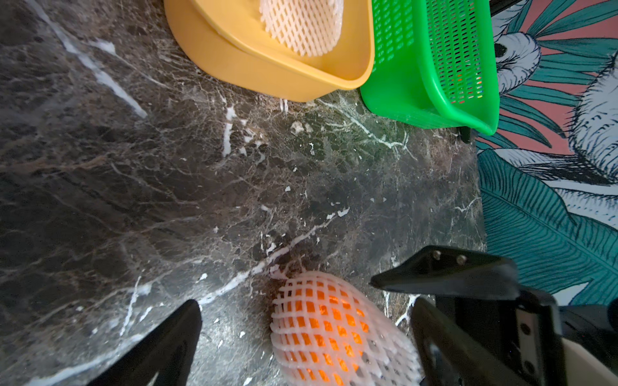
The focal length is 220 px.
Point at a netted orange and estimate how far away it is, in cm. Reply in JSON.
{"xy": [337, 330], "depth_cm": 13.7}
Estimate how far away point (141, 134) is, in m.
0.138
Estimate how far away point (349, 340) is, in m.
0.134
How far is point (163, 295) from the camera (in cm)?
13.8
